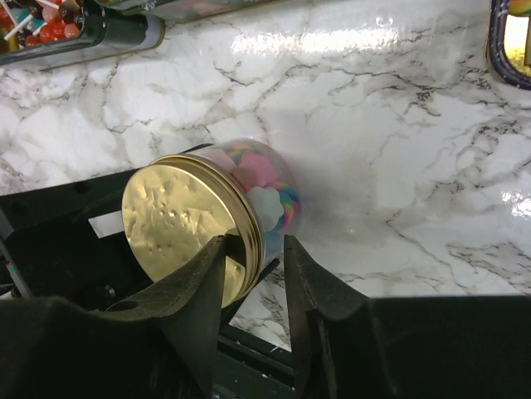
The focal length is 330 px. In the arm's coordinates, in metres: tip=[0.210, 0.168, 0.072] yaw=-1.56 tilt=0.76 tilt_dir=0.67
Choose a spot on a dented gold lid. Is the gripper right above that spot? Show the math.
Dented gold lid: pixel (181, 203)
Spot straight below the gripper: (254, 244)
Error right in the image ≈ -0.036 m
Error up in the image ≈ 0.016 m
Image right, in the arm's axes = (cos(yaw), sin(yaw)) = (cos(-1.56), sin(-1.56)) = (0.011, -1.000)
Image up, in the arm's axes = (-sin(yaw), cos(yaw)) = (1.000, 0.011)
Move = error right × image right + error up × image up = -0.036 × (0.011, -1.000) + 0.016 × (1.000, 0.011) = (0.016, 0.036) m
Target = tip + move = (0.210, 0.168) + (0.016, 0.036) = (0.226, 0.204) m
Length of the move = √(0.016² + 0.036²) = 0.039 m
Lined up (within 0.02 m)? 0.039 ≥ 0.02, so no
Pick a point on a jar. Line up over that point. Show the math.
Jar: pixel (233, 189)
Spot straight below the gripper: (254, 244)
Error right in the image ≈ -0.012 m
Error up in the image ≈ 0.024 m
Image right, in the arm's axes = (cos(yaw), sin(yaw)) = (cos(-1.56), sin(-1.56)) = (0.011, -1.000)
Image up, in the arm's axes = (-sin(yaw), cos(yaw)) = (1.000, 0.011)
Move = error right × image right + error up × image up = -0.012 × (0.011, -1.000) + 0.024 × (1.000, 0.011) = (0.024, 0.012) m
Target = tip + move = (0.210, 0.168) + (0.024, 0.012) = (0.234, 0.180) m
Length of the move = √(0.024² + 0.012²) = 0.027 m
Lined up already (within 0.02 m)? 0.027 ≥ 0.02, so no
